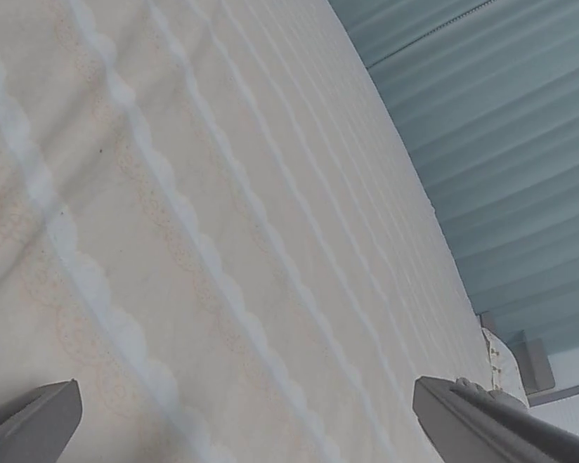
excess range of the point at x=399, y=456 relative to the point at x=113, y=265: 19cm
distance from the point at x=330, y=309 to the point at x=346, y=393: 7cm
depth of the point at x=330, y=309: 32cm
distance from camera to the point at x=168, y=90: 23cm
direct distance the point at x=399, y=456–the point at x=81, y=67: 44cm
